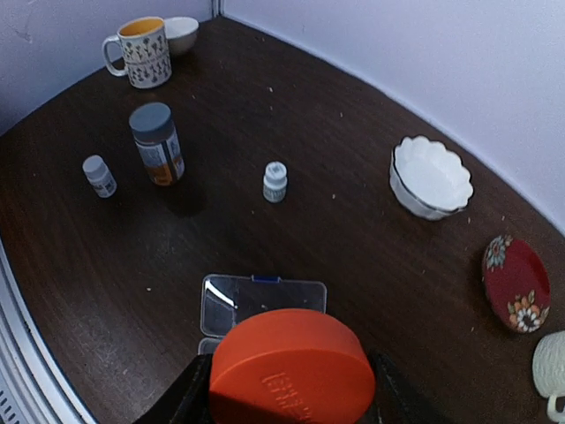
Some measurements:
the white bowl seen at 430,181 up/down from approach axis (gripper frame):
Down by 5 cm
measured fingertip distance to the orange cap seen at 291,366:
3 cm
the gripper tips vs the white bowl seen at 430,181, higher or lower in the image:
Lower
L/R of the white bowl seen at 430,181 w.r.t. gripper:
Right
